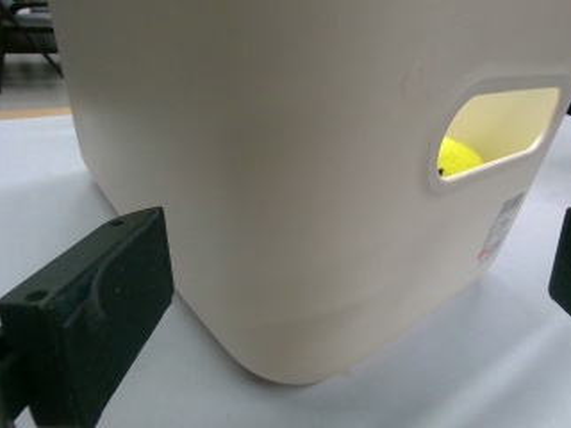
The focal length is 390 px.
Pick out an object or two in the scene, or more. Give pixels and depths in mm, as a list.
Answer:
- bin (298, 161): 101 mm

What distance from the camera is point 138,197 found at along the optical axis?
19.8 centimetres

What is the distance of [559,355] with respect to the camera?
178mm

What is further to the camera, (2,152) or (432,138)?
(2,152)

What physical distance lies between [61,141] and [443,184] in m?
0.344

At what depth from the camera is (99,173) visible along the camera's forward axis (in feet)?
0.843

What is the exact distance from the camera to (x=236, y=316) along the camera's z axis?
0.476 ft

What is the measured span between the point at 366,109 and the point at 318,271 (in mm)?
53

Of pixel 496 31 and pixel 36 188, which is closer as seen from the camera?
pixel 496 31

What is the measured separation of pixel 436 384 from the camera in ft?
0.538

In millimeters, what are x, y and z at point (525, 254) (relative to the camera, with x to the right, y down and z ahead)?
(165, 28, 252)

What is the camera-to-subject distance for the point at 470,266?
0.655 feet

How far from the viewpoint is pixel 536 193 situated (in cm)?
34.2

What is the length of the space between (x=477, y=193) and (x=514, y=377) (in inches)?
3.46

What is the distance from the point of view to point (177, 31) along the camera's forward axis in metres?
0.112

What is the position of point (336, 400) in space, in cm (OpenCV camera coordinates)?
(2.1, 7.7, 15.8)

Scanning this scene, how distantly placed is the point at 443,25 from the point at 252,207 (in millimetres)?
69

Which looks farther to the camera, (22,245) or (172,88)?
(22,245)
